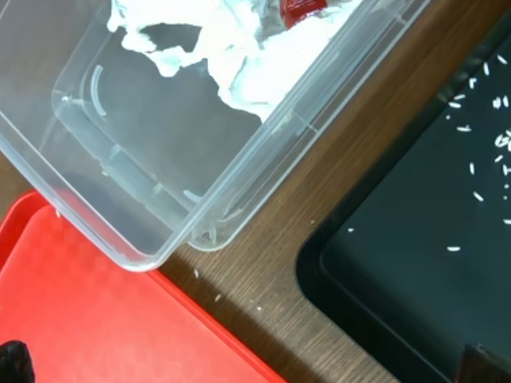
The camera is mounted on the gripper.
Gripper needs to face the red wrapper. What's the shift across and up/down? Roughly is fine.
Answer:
4 cm right, 7 cm up.
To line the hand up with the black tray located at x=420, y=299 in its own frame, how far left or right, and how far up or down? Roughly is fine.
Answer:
11 cm right, 10 cm down.
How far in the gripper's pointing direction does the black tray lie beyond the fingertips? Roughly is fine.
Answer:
16 cm.
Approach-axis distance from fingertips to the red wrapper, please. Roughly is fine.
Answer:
21 cm.
